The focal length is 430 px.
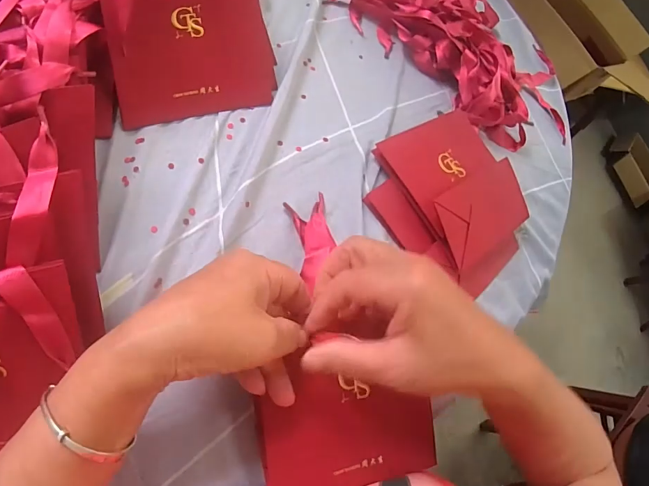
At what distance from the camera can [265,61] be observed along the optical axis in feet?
1.275

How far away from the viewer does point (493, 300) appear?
40.9cm

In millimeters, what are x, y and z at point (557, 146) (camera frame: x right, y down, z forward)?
(349, -150, 558)

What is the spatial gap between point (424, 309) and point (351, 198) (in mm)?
175

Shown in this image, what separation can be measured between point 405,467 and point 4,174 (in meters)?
0.348

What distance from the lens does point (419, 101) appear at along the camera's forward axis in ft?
1.536

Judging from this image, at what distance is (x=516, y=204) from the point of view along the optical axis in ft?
1.433

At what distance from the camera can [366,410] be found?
0.294 meters

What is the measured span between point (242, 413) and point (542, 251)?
38.0 cm

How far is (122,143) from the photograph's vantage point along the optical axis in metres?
0.321

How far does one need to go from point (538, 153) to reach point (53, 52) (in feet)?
1.827

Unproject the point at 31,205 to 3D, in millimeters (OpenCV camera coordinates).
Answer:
(-159, -26, 197)

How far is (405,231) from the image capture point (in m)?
0.381

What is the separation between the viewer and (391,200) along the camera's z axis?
0.388m

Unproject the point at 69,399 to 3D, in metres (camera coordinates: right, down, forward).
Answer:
(-0.124, 0.076, 0.174)

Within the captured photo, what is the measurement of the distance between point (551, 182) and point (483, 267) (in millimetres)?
219

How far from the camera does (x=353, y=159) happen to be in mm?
396
